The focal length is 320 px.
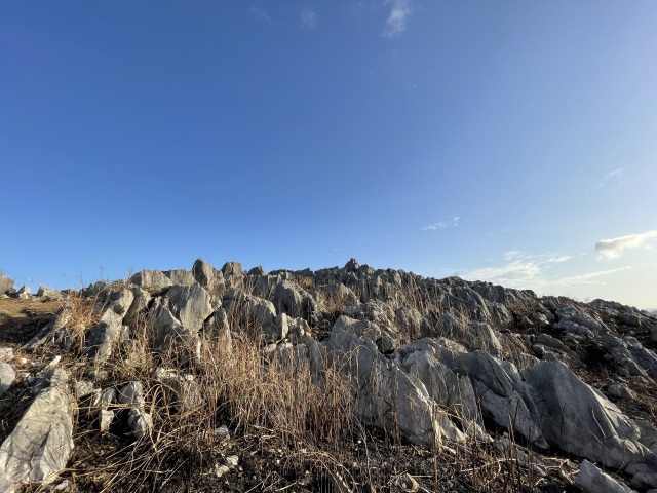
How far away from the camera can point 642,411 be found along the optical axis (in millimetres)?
6520

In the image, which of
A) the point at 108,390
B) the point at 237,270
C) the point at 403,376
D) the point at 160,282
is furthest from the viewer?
the point at 237,270

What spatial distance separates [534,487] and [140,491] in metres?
4.05

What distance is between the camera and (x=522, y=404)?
5395 millimetres

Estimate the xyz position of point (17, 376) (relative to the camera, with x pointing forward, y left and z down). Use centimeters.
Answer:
(429, 412, 172)

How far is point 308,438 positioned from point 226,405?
4.29 feet

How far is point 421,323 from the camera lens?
10.1m

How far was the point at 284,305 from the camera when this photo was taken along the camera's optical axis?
9.93 meters

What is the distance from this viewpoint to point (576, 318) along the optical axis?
531 inches

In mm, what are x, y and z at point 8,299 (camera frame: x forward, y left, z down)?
(8000, 7915, 1309)

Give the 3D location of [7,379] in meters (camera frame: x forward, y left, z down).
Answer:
(4.11, 4.08, 1.69)

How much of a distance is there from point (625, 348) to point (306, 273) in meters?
16.2

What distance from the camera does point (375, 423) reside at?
15.2 feet

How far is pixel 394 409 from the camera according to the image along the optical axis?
4.27 m

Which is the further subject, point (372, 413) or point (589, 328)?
point (589, 328)

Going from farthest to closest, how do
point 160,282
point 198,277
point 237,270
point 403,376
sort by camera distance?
point 237,270
point 198,277
point 160,282
point 403,376

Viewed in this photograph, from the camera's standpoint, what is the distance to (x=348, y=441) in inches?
162

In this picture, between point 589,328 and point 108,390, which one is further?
point 589,328

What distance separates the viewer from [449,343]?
24.1 ft

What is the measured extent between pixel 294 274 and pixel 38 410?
18.0 meters

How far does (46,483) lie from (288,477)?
7.35 feet

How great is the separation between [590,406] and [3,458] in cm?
761

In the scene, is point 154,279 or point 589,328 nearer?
point 154,279
